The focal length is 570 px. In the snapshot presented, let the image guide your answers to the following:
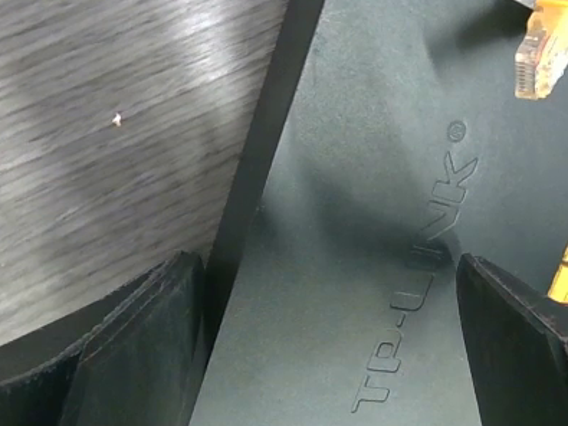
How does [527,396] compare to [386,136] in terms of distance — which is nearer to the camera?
[527,396]

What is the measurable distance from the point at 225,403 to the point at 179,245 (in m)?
0.042

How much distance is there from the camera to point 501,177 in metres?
0.147

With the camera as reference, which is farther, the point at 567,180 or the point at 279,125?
the point at 567,180

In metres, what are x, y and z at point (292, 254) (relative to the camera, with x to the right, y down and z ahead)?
(0.002, 0.010, 0.137)

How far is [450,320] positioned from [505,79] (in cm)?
6.8

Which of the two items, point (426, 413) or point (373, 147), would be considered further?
point (426, 413)

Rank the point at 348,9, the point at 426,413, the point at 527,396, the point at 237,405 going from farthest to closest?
1. the point at 426,413
2. the point at 237,405
3. the point at 348,9
4. the point at 527,396

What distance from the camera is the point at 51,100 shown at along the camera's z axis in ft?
0.438

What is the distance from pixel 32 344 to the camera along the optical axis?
0.090 meters

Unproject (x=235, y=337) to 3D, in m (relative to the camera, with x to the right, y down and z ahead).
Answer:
(-0.011, 0.030, 0.139)

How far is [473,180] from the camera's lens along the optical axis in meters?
0.145

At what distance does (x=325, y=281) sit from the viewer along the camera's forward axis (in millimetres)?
142

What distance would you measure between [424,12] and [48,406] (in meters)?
0.107

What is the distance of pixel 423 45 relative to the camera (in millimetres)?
129

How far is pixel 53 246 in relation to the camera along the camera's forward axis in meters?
0.144

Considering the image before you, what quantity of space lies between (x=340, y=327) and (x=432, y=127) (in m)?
0.056

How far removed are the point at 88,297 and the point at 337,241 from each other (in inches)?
2.59

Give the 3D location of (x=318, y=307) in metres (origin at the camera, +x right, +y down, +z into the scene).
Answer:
(0.009, 0.024, 0.143)

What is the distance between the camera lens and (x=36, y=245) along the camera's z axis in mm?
143

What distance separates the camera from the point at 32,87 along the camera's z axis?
0.432 feet

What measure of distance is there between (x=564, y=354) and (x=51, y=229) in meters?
0.117

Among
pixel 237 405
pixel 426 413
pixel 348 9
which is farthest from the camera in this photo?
pixel 426 413
